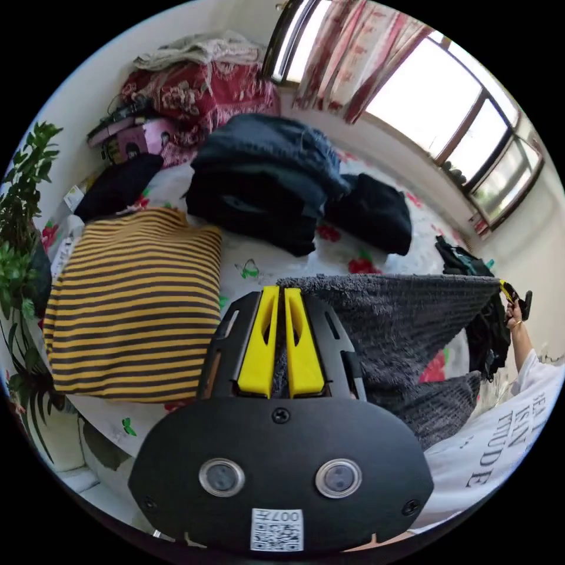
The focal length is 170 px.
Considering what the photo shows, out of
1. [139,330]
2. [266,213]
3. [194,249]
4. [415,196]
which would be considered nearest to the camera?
[139,330]

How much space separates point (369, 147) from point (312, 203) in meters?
1.725

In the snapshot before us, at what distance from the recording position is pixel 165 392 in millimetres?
190

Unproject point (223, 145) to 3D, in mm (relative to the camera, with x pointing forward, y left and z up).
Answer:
(293, 148, 336)

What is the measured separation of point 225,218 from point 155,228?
0.684ft

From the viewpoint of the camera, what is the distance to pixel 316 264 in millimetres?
507

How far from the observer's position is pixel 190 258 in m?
0.295

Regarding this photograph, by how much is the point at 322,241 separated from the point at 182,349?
516 millimetres

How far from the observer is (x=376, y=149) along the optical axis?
1.247 metres

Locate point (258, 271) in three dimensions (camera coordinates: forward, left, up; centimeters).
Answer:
(44.3, 7.2, 4.3)

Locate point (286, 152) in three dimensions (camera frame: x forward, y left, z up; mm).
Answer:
(320, -4, 322)

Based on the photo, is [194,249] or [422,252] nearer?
[194,249]

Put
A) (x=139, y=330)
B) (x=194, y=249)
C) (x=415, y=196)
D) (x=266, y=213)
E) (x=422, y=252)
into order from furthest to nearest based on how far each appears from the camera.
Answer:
(x=415, y=196) > (x=422, y=252) > (x=266, y=213) > (x=194, y=249) > (x=139, y=330)

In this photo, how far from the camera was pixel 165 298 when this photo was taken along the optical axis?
0.233 meters

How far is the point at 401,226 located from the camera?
0.473 meters

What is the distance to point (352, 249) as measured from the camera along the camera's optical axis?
58.3cm

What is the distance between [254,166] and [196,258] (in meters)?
0.255

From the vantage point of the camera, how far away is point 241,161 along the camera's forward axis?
31.7 centimetres

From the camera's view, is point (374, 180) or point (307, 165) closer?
point (307, 165)

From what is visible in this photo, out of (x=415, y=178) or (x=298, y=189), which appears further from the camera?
(x=415, y=178)

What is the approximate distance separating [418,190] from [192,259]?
248.7 centimetres

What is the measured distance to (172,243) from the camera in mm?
286

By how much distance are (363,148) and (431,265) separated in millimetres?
1444
